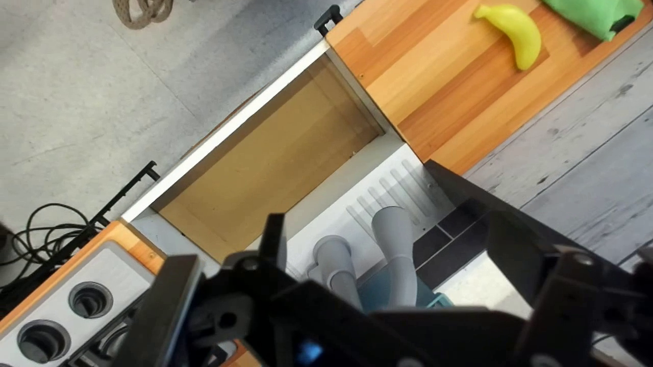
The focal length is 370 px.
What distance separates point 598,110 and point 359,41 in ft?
0.886

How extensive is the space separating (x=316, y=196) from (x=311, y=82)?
16.2 cm

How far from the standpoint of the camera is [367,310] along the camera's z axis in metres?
0.419

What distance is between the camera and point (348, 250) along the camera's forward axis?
49.1 centimetres

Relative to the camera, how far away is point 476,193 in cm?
36.9

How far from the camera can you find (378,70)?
43.4 centimetres

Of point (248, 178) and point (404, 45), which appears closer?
point (404, 45)

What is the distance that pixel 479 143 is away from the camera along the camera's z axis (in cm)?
47.9

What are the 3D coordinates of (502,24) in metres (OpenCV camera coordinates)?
(0.196, -0.177, 0.416)

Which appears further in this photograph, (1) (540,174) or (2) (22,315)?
(2) (22,315)

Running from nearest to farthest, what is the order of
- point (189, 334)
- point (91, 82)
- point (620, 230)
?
point (189, 334) → point (620, 230) → point (91, 82)

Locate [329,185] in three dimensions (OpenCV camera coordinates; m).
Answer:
(0.004, 0.002, 0.544)

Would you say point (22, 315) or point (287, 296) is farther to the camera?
point (22, 315)

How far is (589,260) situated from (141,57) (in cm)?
102.6

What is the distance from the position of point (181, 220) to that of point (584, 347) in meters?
0.541

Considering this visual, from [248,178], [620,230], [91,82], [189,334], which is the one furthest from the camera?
[91,82]

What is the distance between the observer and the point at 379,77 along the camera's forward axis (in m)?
0.440

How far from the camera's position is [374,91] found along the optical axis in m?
0.444

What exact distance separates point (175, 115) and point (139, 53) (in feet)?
0.556

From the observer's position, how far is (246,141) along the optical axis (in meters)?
0.529

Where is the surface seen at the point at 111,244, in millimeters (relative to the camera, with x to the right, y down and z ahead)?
(-254, 72, 445)

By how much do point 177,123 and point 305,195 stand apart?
0.550m

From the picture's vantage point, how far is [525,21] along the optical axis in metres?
0.411
